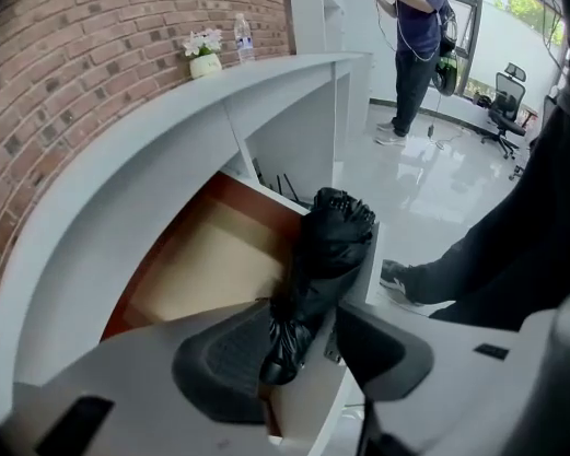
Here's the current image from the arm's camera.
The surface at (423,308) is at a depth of 53.9 cm.
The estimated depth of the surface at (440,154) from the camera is 106.7 cm.
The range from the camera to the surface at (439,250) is 67.5 cm.
